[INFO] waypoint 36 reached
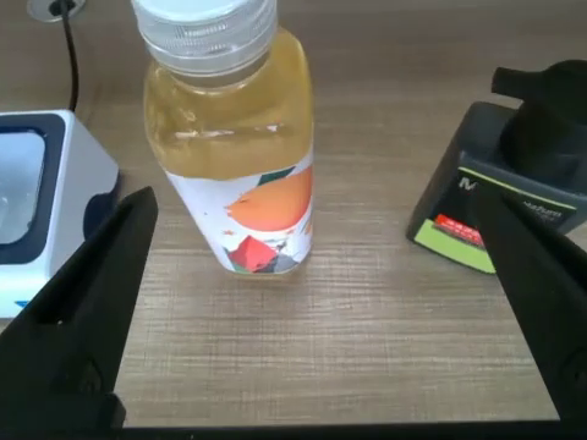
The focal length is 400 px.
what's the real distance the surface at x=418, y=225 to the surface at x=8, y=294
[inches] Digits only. 10.1
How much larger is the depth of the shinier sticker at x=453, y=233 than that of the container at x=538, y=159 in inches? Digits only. 2.9
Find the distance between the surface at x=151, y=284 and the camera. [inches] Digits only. 10.7
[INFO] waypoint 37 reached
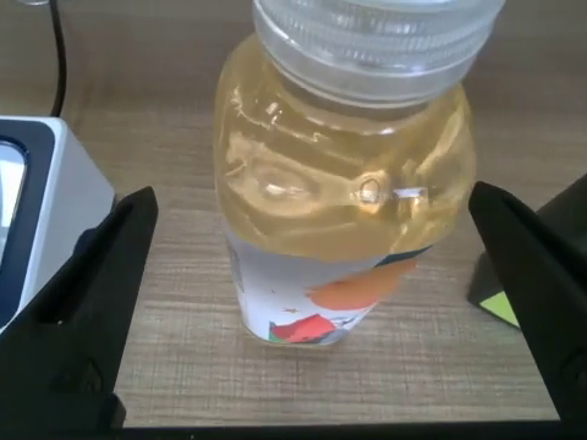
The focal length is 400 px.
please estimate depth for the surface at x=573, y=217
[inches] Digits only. 6.5
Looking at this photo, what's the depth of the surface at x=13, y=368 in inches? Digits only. 2.6
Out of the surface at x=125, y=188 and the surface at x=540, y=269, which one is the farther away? surface at x=125, y=188
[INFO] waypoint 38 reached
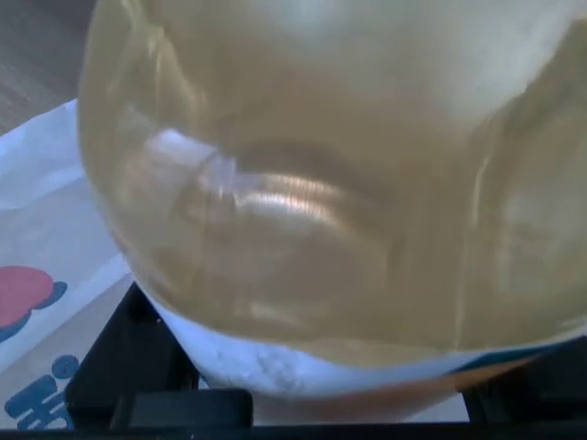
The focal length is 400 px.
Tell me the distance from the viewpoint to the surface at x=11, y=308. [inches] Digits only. 5.6
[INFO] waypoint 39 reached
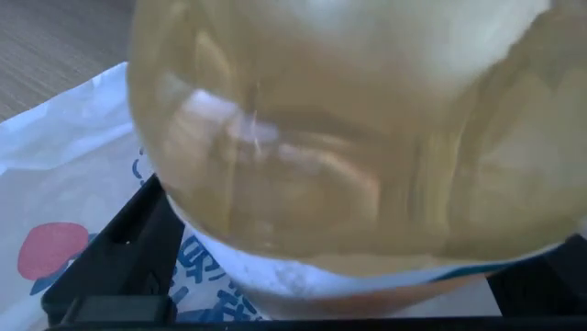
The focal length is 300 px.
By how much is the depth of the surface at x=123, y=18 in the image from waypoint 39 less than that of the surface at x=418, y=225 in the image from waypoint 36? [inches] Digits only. 2.1
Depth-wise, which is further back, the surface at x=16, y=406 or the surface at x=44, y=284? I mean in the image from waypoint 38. surface at x=44, y=284
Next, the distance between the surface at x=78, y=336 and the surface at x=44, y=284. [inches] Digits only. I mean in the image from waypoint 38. 1.1
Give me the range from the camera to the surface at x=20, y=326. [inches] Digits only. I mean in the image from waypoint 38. 5.5
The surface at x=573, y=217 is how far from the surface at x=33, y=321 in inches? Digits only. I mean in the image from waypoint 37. 7.4
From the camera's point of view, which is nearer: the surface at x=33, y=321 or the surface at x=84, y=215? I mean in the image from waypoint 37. surface at x=33, y=321
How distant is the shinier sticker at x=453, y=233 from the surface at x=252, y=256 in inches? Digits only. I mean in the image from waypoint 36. 4.9
